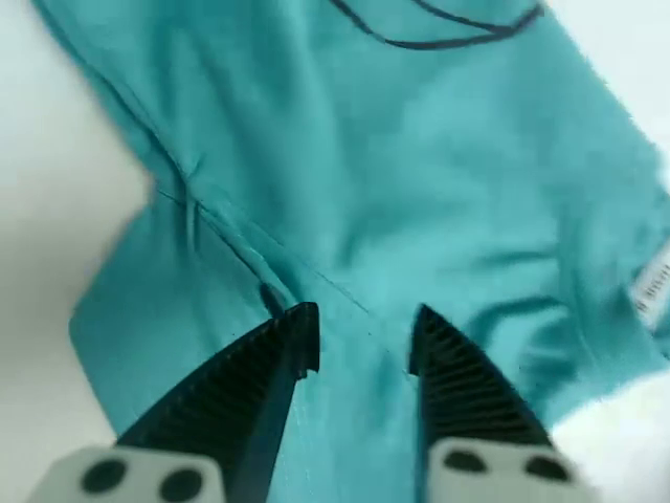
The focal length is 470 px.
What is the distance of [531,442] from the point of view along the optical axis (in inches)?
3.27

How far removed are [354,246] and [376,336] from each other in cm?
3.3

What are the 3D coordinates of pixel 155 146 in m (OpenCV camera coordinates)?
(-0.062, -0.034, 0.154)

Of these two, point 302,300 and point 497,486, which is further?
point 302,300

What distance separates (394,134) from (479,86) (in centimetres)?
3.5

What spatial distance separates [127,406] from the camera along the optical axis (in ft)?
0.511

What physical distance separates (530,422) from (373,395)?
8.7 cm

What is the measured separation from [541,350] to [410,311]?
50 mm

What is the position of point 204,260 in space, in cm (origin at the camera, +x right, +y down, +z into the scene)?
(-4.7, 0.3, 15.6)

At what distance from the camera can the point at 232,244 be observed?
157 mm

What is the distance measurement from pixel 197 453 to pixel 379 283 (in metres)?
0.094

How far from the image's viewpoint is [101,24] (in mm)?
148

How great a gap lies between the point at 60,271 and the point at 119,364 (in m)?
0.035

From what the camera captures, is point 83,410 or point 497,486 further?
point 83,410

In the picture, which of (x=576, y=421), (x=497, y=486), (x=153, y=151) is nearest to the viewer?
(x=497, y=486)

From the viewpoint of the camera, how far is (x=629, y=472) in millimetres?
187

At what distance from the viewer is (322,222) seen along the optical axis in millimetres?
160

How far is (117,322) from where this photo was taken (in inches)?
6.07

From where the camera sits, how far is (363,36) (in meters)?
0.159

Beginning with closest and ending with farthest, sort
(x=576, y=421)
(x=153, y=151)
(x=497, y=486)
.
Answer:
(x=497, y=486)
(x=153, y=151)
(x=576, y=421)

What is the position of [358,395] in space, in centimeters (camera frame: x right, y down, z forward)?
(0.5, 5.1, 16.8)

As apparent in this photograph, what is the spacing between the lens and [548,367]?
0.171m
